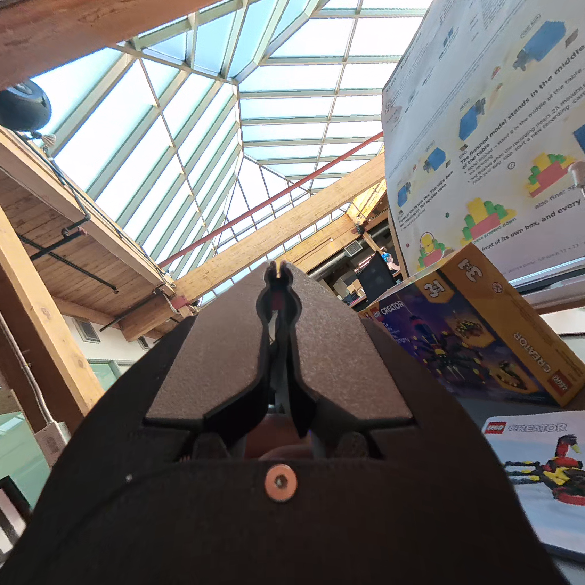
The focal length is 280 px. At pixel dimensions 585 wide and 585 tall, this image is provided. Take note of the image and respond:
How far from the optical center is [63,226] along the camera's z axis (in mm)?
2972

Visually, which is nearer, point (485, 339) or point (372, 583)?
point (372, 583)

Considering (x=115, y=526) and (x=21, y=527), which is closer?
(x=115, y=526)

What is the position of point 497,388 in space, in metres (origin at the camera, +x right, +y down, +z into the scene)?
(0.189, 0.090, 0.270)

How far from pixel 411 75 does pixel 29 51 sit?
2030 millimetres

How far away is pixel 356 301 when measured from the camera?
4.601 metres

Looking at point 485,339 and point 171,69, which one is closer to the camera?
point 485,339

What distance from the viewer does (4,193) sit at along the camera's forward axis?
2362 millimetres

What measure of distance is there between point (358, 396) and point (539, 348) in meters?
0.246

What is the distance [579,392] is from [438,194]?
247 millimetres

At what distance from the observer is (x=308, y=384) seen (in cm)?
7.3

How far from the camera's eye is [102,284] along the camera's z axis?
13.460 ft

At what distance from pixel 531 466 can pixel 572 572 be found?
0.208ft

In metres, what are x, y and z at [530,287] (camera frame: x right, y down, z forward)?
(0.213, -0.004, 0.262)

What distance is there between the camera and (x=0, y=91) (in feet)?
4.846

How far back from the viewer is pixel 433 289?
263 mm

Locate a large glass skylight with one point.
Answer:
[235, 101]

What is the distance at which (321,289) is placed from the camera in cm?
11.2
